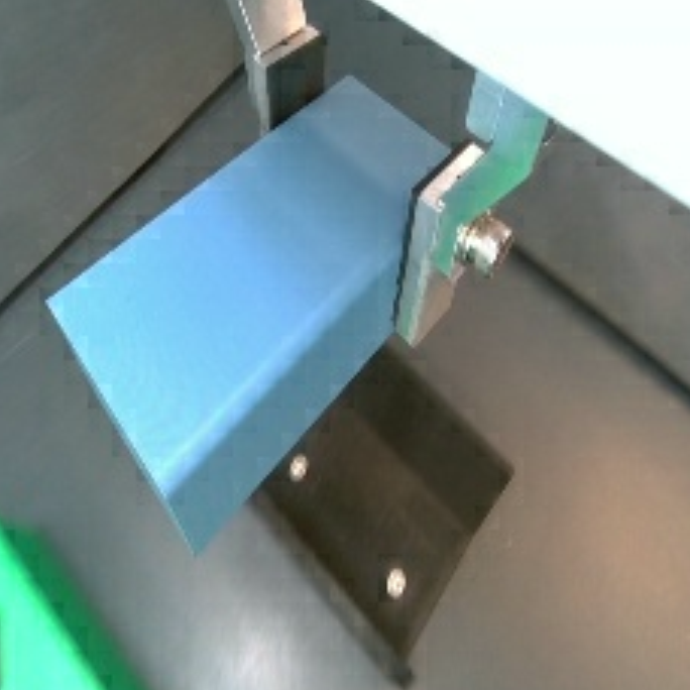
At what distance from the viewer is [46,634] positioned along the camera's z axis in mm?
223

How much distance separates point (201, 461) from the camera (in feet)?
0.32

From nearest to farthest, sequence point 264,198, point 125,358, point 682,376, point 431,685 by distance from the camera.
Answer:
point 125,358 → point 264,198 → point 431,685 → point 682,376

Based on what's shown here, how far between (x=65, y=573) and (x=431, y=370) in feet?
0.82

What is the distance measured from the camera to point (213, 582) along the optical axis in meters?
0.28

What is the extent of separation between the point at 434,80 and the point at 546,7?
315mm

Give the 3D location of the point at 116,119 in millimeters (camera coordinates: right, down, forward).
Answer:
(-179, -133, 360)

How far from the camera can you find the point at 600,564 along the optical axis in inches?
11.13

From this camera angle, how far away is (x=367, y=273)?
12.2 centimetres

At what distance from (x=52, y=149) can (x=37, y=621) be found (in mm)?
249

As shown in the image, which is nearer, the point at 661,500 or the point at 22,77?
the point at 661,500

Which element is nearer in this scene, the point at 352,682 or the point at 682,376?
the point at 352,682

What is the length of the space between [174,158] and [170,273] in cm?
30.5

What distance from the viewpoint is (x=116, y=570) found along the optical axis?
28.0cm

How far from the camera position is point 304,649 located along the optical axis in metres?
0.27

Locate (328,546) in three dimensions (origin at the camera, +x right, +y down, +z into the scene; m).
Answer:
(-0.010, 0.089, 0.278)

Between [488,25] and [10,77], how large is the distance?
1.215 ft

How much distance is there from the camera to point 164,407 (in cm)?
9.9

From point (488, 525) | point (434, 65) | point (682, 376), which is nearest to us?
point (488, 525)

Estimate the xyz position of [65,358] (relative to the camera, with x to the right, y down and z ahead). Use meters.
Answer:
(-0.199, 0.007, 0.326)

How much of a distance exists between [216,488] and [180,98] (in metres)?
0.35

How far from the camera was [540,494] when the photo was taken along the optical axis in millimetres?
296

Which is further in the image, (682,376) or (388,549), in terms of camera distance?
(682,376)
